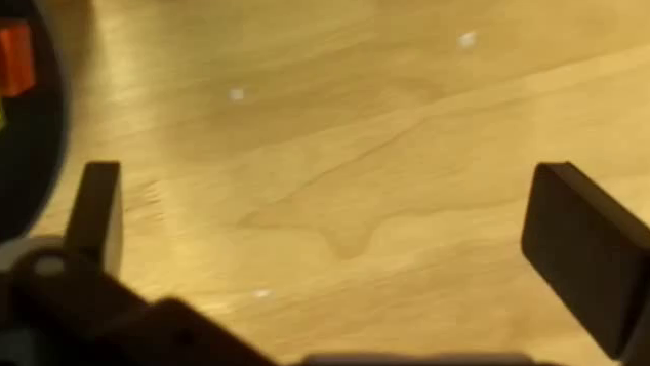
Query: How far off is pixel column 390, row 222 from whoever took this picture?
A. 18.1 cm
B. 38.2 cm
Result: B
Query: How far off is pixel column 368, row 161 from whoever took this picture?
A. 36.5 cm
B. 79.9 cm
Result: A
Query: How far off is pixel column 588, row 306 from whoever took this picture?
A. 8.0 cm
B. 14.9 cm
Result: B
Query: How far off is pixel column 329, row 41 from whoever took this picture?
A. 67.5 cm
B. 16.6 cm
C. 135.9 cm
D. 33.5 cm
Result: D
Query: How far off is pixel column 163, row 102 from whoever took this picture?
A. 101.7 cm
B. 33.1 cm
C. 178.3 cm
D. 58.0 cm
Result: B
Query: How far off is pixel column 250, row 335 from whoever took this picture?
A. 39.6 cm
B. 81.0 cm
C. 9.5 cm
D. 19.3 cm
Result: A
